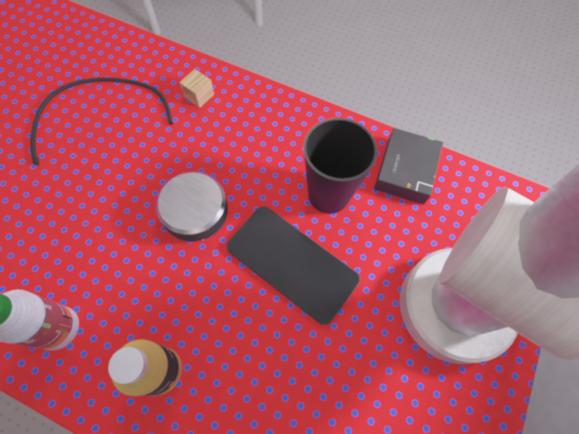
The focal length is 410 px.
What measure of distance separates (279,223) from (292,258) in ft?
0.162

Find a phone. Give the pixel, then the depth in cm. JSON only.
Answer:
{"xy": [294, 265], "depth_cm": 49.7}

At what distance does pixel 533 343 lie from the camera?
474 mm

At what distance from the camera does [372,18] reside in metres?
1.567

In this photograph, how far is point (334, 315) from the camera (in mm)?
475

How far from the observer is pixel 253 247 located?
505mm

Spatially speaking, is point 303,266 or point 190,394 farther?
point 303,266

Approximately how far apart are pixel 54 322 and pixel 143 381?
0.128 m

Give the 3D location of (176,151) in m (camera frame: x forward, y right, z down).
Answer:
(0.565, -0.156, -0.090)

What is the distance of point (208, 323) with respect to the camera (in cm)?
47.6

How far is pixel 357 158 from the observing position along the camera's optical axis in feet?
1.604

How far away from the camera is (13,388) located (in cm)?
44.5

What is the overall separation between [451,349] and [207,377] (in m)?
0.267

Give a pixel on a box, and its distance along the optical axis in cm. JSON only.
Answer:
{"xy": [409, 166], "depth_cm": 53.0}

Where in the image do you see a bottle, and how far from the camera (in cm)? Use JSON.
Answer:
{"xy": [145, 369], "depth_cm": 36.4}

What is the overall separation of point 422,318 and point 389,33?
53.97 inches

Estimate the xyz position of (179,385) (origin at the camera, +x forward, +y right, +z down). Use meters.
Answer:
(0.450, -0.121, 0.185)

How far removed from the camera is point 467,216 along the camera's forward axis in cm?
53.5

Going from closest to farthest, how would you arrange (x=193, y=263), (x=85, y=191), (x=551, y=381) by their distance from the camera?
(x=193, y=263)
(x=85, y=191)
(x=551, y=381)
